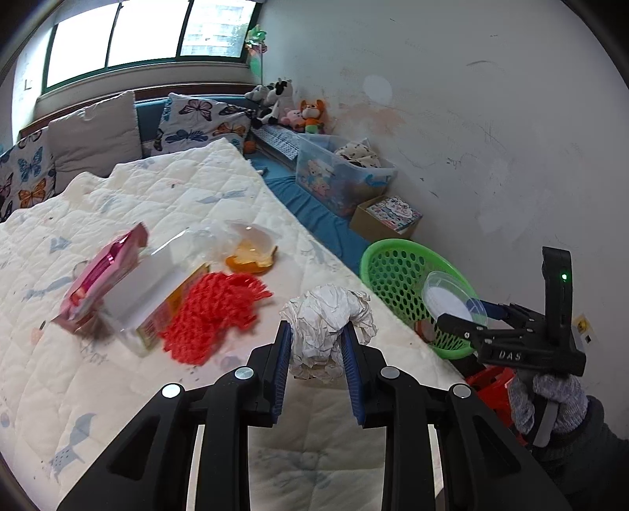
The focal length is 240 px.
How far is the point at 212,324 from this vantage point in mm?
185

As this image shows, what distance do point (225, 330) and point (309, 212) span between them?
82.9 centimetres

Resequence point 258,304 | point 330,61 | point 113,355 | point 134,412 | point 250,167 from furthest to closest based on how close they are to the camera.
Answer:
1. point 330,61
2. point 250,167
3. point 258,304
4. point 113,355
5. point 134,412

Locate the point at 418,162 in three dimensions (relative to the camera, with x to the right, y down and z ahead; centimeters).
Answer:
(46.5, -46.4, 93.0)

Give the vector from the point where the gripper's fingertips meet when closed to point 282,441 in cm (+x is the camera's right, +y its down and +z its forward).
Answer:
(-2.4, 10.2, 2.3)

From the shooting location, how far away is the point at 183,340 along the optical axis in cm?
17.6

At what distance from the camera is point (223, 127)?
1.223m

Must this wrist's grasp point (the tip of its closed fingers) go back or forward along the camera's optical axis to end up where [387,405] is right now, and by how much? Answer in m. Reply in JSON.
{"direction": "back", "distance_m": 0.066}

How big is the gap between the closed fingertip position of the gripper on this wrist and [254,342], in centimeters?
10.5

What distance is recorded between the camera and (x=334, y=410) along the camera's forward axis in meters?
0.183

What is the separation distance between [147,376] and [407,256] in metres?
0.499

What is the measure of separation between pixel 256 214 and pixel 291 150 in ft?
3.315

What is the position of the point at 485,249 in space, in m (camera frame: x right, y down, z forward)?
(0.699, -0.076, 0.803)

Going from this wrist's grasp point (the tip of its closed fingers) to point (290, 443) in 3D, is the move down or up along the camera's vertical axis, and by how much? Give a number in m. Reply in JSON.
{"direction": "down", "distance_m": 0.105}

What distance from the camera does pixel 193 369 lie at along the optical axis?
17.6 cm

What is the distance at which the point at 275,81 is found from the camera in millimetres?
1431

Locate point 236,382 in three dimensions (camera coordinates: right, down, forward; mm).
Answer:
(-25, 37, 69)

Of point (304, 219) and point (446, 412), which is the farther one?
point (304, 219)

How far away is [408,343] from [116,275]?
305 millimetres

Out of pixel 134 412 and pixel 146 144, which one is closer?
pixel 134 412

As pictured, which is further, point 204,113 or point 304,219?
point 204,113

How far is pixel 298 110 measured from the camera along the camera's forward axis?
127.5 centimetres

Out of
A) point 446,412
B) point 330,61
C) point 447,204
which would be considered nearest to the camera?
point 446,412

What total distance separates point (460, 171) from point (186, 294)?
101.4 cm

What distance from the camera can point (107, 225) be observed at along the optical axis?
260 mm

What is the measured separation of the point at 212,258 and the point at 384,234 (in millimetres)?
737

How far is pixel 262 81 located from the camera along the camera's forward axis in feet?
4.982
